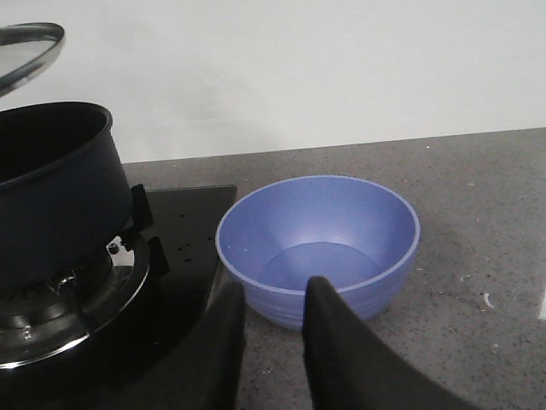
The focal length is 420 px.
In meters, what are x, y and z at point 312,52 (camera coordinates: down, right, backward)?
(-0.185, 0.047, -0.540)

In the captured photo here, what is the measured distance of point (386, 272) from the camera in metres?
0.256

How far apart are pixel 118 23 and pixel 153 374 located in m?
0.535

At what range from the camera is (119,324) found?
339mm

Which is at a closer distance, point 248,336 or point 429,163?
point 248,336

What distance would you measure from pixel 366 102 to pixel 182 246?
0.319 m

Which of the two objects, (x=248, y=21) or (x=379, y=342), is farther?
(x=248, y=21)

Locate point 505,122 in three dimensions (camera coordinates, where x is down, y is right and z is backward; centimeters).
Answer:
(-9.9, 30.7, -56.5)

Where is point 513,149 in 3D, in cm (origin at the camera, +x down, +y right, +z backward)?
(-5.7, 29.2, -52.0)

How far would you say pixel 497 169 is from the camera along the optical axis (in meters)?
0.488

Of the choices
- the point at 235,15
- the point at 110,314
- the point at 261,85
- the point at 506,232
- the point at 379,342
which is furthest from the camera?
the point at 261,85

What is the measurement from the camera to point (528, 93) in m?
0.541

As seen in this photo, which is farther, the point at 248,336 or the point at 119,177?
the point at 119,177

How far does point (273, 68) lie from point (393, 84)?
161mm

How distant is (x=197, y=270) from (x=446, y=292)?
0.215 meters

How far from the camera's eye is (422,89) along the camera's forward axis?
555mm

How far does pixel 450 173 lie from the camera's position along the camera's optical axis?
0.491 m

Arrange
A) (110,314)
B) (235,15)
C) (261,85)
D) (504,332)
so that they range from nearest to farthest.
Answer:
(504,332), (110,314), (235,15), (261,85)

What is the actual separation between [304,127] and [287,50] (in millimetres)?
108

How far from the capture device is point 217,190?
1.677 ft

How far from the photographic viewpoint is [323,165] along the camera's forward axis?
0.544 meters

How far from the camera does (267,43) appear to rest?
0.533 meters

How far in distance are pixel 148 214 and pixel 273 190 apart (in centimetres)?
14.4
